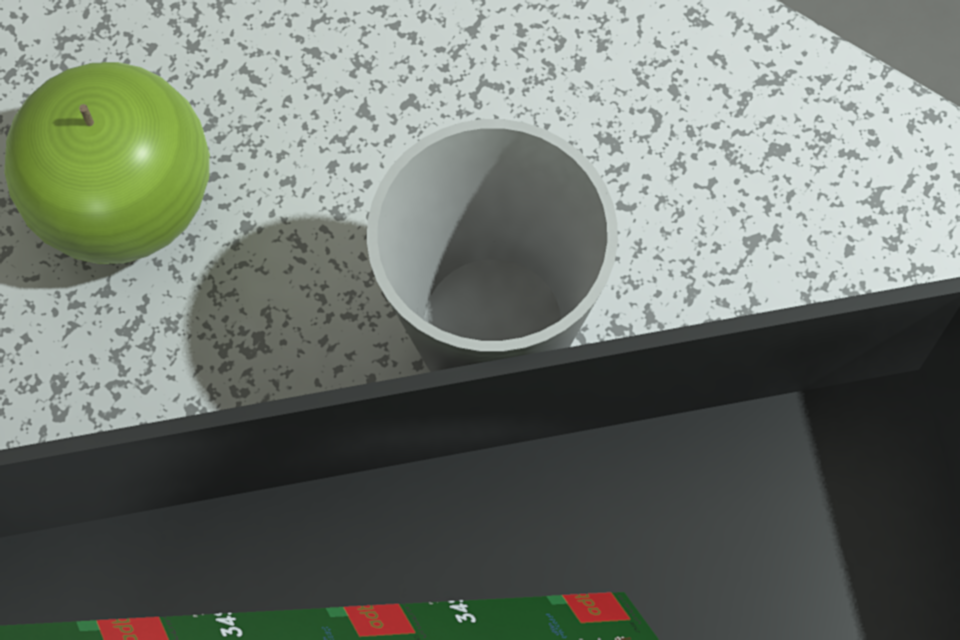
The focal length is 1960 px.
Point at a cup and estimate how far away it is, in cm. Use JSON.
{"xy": [491, 241], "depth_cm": 63.3}
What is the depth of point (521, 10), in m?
0.68
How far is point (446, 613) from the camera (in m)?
0.53
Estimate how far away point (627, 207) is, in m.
0.65
